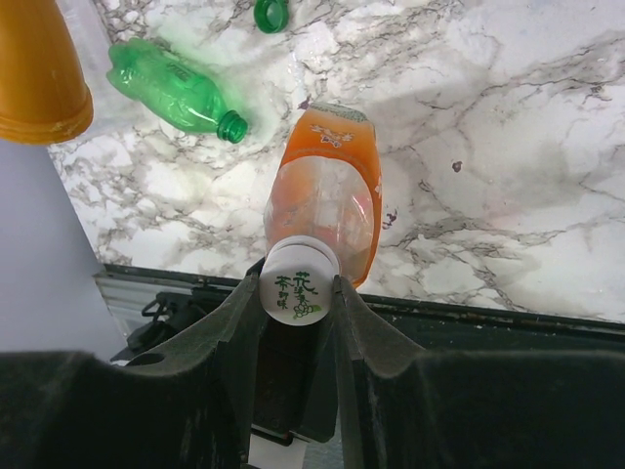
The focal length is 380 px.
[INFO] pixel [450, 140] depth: 31.6 centimetres
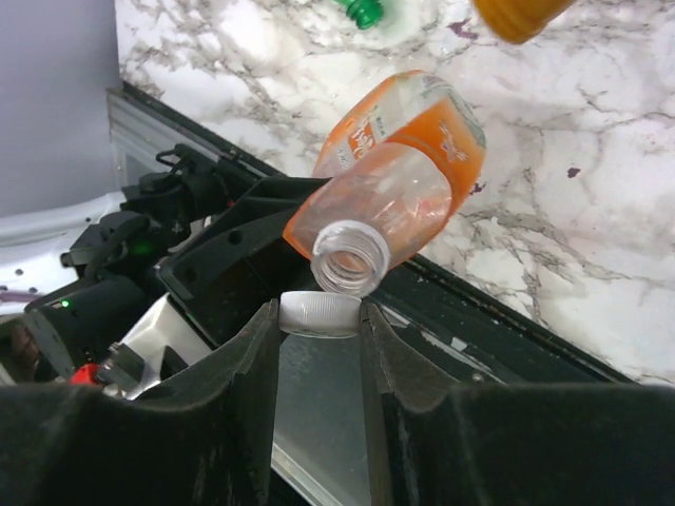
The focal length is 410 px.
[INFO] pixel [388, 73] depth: 38.9 centimetres
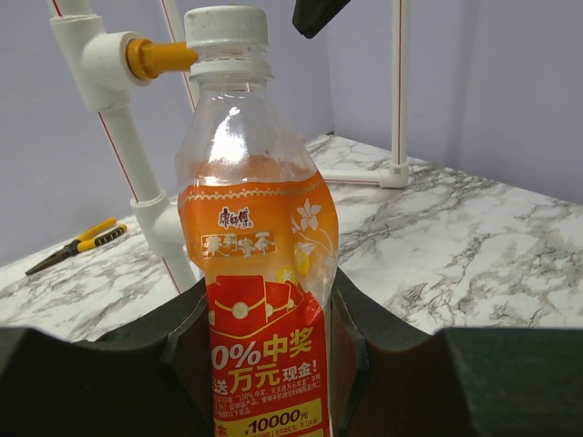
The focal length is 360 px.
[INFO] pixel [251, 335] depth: 10.0 centimetres
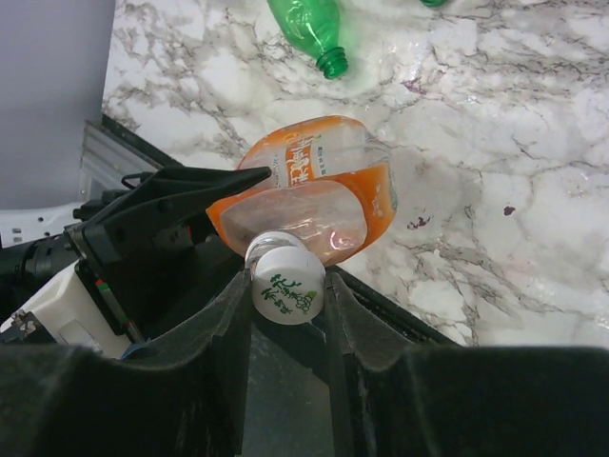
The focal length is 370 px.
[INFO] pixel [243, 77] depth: 47.5 centimetres
